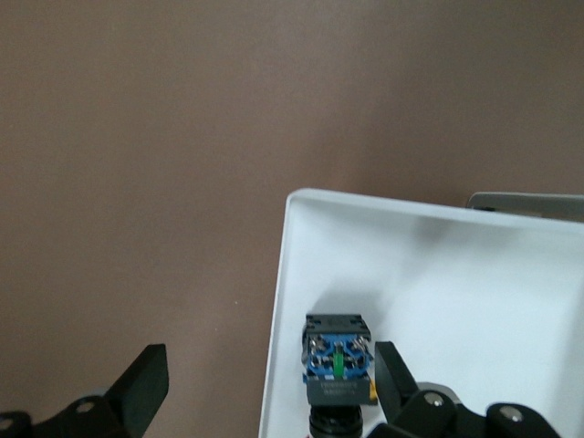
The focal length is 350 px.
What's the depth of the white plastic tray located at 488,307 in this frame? 20.3 cm
